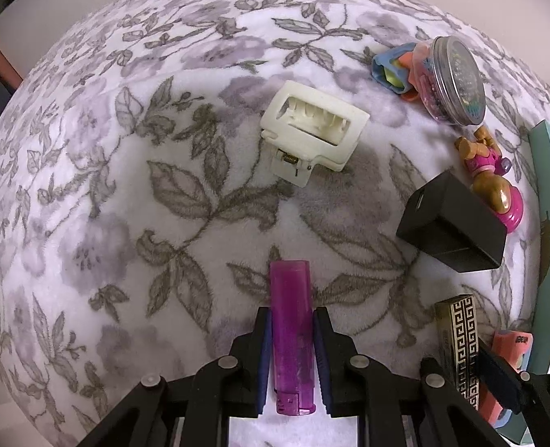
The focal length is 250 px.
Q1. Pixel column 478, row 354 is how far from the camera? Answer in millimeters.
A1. 93

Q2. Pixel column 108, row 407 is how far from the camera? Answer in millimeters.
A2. 107

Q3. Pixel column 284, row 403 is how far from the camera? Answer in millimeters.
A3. 101

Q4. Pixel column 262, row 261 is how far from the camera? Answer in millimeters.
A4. 130

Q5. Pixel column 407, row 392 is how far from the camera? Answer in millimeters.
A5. 59

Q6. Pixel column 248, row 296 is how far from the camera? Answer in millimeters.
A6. 125

